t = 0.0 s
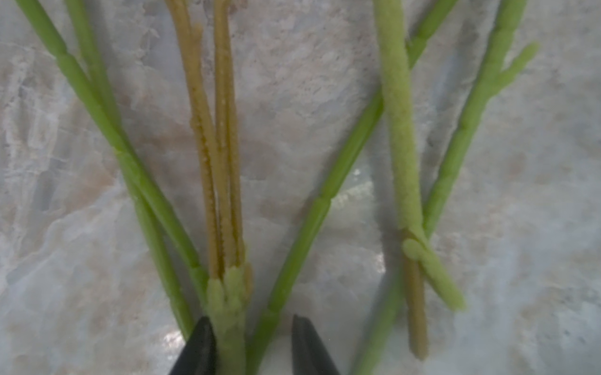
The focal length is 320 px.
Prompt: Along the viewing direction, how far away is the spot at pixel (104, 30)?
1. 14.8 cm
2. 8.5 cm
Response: 2

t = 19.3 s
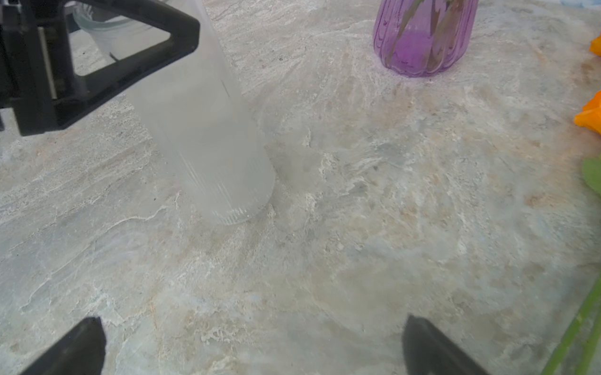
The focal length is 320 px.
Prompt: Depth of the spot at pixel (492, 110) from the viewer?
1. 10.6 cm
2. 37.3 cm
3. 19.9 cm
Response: 2

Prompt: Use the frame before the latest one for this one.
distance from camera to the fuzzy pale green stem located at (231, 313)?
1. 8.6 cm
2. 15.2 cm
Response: 1

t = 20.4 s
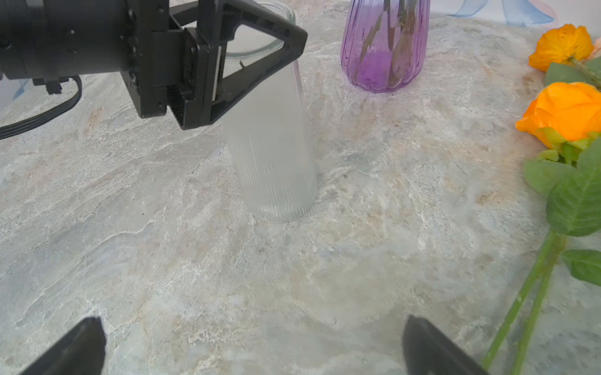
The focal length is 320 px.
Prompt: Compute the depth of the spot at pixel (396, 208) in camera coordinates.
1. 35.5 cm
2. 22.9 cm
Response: 1

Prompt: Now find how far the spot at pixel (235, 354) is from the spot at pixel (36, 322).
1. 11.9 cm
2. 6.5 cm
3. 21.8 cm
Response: 3

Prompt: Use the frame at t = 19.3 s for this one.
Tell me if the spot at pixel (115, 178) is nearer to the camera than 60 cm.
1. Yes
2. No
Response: 1

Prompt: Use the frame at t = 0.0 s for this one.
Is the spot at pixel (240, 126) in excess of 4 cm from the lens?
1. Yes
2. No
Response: 1

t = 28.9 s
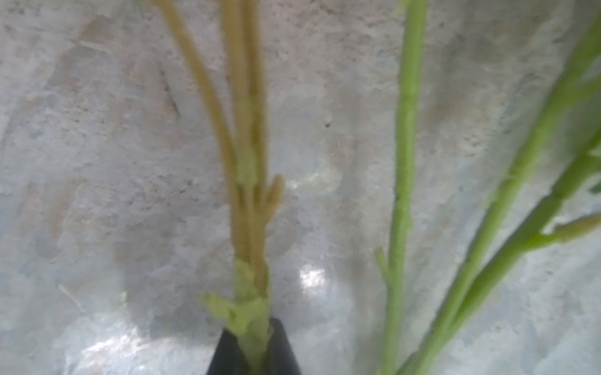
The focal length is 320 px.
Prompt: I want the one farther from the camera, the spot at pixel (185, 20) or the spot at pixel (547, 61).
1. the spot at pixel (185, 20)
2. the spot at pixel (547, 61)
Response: 2

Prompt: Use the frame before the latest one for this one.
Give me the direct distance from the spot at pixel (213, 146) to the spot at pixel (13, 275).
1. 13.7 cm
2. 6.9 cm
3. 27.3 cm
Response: 3

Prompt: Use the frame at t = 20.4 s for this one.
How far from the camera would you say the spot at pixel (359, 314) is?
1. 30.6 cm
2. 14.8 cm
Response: 1

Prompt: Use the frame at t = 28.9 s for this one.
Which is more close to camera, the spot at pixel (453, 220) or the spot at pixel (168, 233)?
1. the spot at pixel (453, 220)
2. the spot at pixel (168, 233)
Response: 2

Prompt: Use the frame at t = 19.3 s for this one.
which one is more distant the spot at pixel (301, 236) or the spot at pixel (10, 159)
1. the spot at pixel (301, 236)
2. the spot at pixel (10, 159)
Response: 2

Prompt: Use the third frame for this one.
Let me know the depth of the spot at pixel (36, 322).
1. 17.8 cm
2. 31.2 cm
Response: 2

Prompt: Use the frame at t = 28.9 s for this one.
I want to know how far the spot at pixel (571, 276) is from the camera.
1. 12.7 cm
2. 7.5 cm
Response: 1

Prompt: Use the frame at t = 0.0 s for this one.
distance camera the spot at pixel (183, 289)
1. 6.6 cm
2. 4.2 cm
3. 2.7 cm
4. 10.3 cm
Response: 4

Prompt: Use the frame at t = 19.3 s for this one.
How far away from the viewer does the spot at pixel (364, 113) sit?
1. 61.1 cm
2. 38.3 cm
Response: 2

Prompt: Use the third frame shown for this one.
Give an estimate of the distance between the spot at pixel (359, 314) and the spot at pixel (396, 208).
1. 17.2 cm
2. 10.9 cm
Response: 2

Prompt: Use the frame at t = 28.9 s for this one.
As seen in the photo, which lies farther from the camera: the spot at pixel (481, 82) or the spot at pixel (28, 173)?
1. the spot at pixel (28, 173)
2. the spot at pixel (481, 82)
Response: 2

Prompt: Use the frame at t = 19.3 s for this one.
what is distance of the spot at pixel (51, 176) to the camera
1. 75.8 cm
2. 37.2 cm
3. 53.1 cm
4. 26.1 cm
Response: 2

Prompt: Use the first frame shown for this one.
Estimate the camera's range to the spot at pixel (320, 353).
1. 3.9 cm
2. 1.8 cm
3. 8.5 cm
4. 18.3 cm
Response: 3

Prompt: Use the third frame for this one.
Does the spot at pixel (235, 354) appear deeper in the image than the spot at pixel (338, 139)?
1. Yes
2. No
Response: 2

